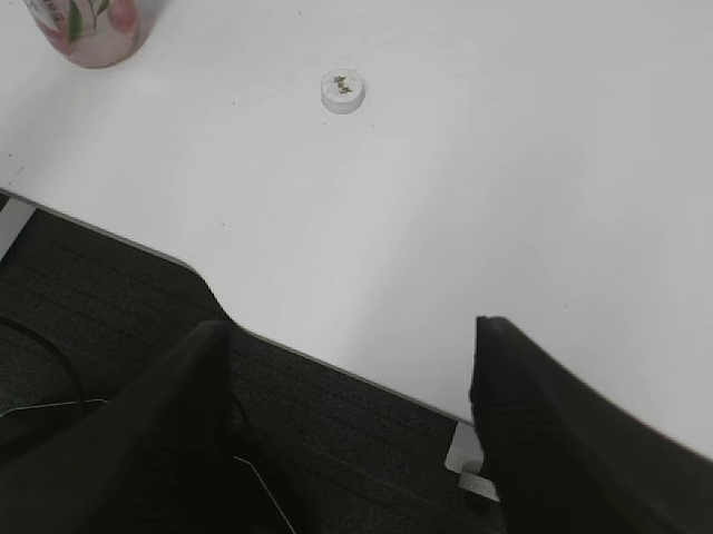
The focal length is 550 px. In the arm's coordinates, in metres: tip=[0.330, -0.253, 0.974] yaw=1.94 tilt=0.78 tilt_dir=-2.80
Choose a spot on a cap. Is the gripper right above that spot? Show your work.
Cap: pixel (342, 90)
Going straight down, the gripper lands at: (328, 437)
Gap right in the picture ≈ 0.003 m
Gap up in the picture ≈ 0.210 m
Picture right, in the arm's axes = (cos(yaw), sin(yaw)) = (cos(1.94), sin(1.94)) = (-0.361, 0.933)
Picture up, in the arm's axes = (-sin(yaw), cos(yaw)) = (-0.933, -0.361)
Move = gap right * picture right + gap up * picture up = 0.003 * (-0.361, 0.933) + 0.210 * (-0.933, -0.361) = (-0.197, -0.073) m
Target = tip + move = (0.330, -0.253) + (-0.197, -0.073) = (0.133, -0.326) m
Length of the move = sqrt((-0.197)^2 + (-0.073)^2) = 0.210 m
Lined up (within 0.02 m)? 0.210 >= 0.02, so no
